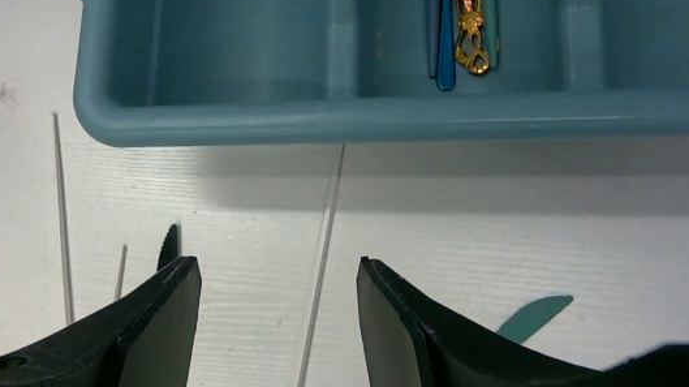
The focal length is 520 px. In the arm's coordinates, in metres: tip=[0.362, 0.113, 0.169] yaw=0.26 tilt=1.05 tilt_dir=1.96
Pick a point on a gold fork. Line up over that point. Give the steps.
Gold fork: at (469, 52)
Going straight down, the gripper lands at: (340, 281)
Error right in the image ≈ 0.082 m
Error up in the image ≈ 0.133 m
Image right, in the arm's axes = (cos(yaw), sin(yaw)) = (cos(0.26), sin(0.26)) = (0.966, 0.257)
Image up, in the arm's axes = (-sin(yaw), cos(yaw)) = (-0.257, 0.966)
Move = error right * image right + error up * image up = 0.082 * (0.966, 0.257) + 0.133 * (-0.257, 0.966) = (0.045, 0.150) m
Target = tip + move = (0.362, 0.113) + (0.045, 0.150) = (0.407, 0.263) m
Distance to move = sqrt(0.045^2 + 0.150^2) = 0.157 m
Lined up already (within 0.02 m)? 0.157 >= 0.02, so no
